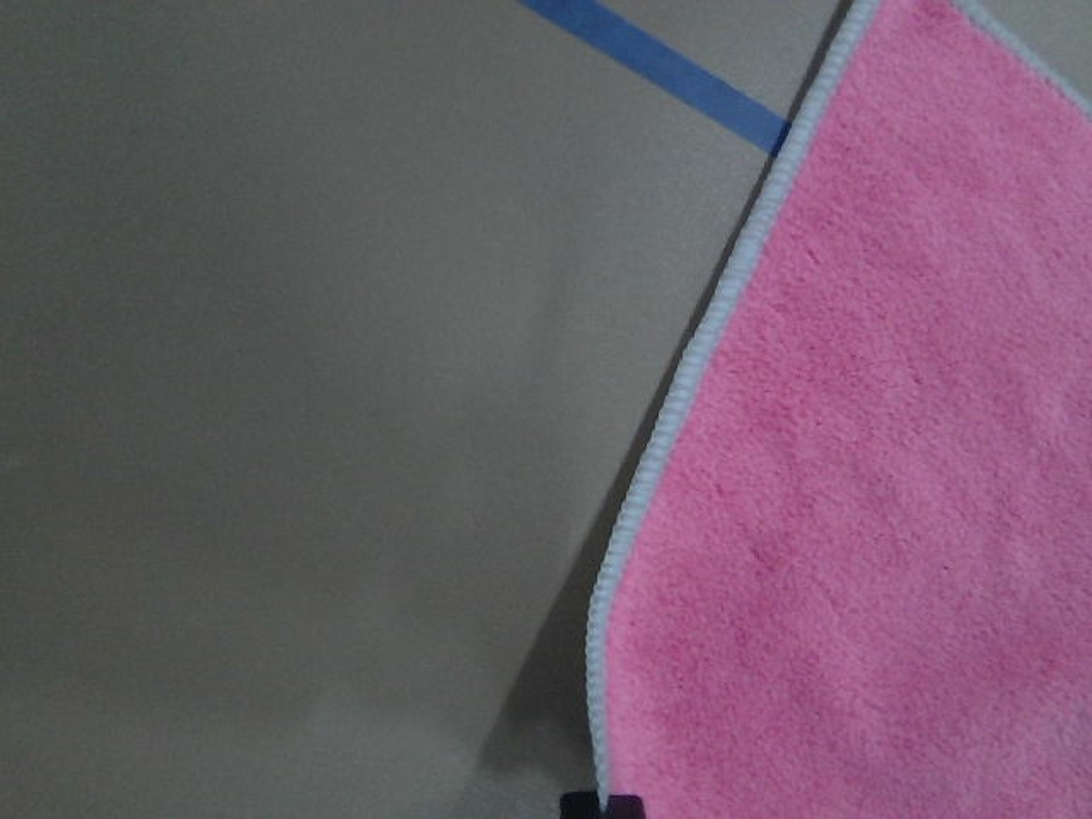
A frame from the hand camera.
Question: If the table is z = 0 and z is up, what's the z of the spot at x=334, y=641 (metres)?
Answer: The spot at x=334, y=641 is 0.000 meters above the table.

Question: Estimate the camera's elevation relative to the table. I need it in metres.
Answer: The camera is 0.175 meters above the table.

